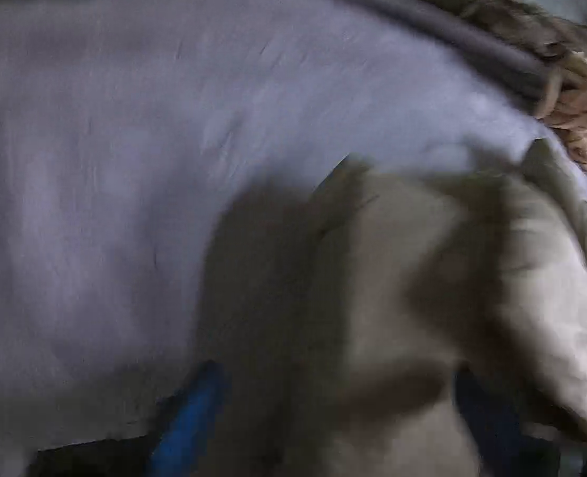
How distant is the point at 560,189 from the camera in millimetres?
226

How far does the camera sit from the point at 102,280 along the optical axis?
5.69 inches

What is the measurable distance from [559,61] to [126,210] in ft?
1.878

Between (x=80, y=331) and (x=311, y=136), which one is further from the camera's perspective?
(x=311, y=136)

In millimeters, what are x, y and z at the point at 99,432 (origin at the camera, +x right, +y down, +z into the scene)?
(-95, 86, 114)

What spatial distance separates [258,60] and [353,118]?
0.100m

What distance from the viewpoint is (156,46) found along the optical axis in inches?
9.23

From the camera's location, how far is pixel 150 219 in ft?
0.549

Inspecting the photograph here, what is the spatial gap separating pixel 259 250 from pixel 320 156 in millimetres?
87

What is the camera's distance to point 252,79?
24.4 centimetres

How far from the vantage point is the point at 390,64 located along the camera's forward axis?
33.3 cm

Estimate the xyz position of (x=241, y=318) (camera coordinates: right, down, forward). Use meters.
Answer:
(-0.027, 0.040, 0.162)

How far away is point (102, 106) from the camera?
0.189 m

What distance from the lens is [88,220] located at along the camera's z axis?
0.506 feet

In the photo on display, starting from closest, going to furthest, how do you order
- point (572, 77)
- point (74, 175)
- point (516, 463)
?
point (516, 463) < point (74, 175) < point (572, 77)

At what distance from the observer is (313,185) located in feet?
0.695

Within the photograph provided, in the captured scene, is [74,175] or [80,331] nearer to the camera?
[80,331]

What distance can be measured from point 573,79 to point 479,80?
158 mm

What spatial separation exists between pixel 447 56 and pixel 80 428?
0.576 meters

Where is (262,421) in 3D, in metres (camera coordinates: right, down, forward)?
(-0.017, 0.089, 0.142)

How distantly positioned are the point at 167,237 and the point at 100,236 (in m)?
0.038

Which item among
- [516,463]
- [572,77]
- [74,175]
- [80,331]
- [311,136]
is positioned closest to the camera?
[516,463]
